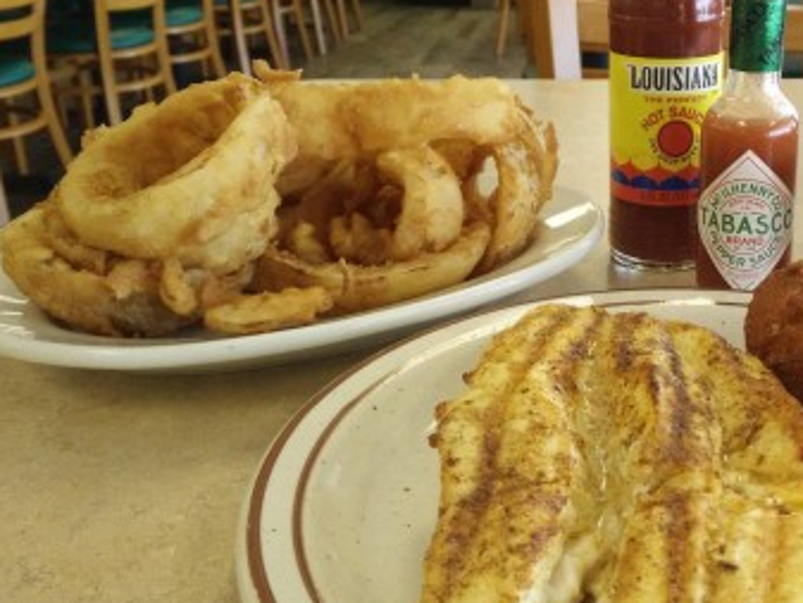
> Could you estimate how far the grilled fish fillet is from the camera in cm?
42.6
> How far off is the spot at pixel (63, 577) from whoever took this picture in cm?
44.8
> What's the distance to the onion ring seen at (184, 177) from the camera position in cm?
53.1
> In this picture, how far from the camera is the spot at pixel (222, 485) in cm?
49.1
